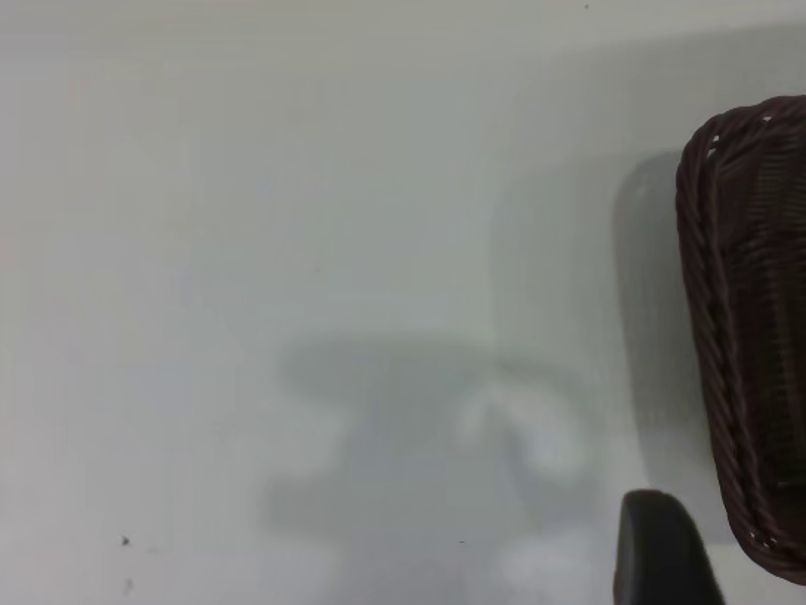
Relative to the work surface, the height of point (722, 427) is 8.7 centimeters.
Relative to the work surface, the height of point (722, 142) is 10.5 centimeters.
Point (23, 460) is 0.0 centimeters above the work surface.
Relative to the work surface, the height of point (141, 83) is 0.0 centimeters.
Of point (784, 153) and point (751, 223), point (784, 153) is higher.
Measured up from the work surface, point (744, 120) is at 10.4 centimeters.
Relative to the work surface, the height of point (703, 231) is 10.5 centimeters.
